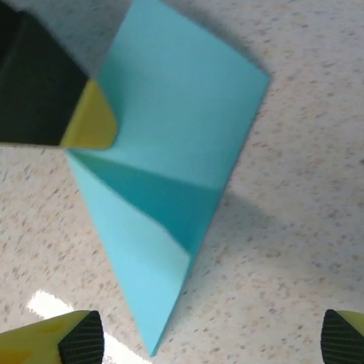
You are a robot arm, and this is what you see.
To line up on the paper @ (180,116), the camera view shows the gripper should go up.
Aligning the TCP with the paper @ (180,116) requires a shift to the left.
The approach-axis offset between the TCP and the paper @ (180,116) is 143 millimeters.
